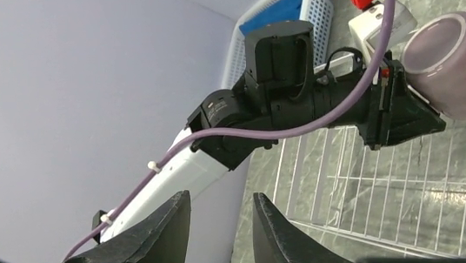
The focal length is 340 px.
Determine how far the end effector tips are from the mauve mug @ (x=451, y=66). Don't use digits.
thirty centimetres
